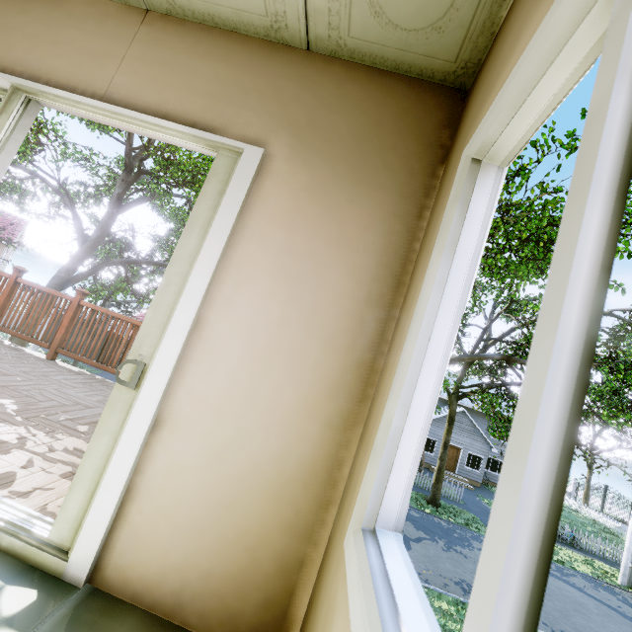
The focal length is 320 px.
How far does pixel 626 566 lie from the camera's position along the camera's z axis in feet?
52.3

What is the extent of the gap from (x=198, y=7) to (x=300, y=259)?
1.54 m

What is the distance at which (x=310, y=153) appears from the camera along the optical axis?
1647 millimetres

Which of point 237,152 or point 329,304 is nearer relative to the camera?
point 329,304

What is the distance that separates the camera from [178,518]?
1.37 meters

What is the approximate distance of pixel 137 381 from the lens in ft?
4.81

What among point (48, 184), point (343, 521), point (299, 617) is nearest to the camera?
point (343, 521)

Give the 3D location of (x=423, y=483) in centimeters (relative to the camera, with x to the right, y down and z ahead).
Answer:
(728, 1138, 2148)

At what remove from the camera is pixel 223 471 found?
139cm

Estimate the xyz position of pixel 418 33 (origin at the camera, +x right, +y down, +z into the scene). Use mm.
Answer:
(483, -1336, 1492)

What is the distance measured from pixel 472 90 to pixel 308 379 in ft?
5.27

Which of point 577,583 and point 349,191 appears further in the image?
point 577,583

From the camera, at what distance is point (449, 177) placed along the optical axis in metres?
1.35

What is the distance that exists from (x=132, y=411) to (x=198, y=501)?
494 millimetres

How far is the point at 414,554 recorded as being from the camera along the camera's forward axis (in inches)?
455

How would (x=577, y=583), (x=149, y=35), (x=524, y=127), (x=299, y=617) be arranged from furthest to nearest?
1. (x=577, y=583)
2. (x=149, y=35)
3. (x=299, y=617)
4. (x=524, y=127)

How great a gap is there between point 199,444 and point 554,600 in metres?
17.3

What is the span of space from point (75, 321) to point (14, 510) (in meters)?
3.90

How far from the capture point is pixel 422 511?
650 inches

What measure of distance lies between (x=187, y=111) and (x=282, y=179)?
680 mm

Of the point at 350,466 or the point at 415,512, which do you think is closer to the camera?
the point at 350,466

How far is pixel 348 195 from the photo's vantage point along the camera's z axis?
1598mm

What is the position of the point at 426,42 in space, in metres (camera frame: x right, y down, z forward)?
(0.53, -1.31, 1.52)
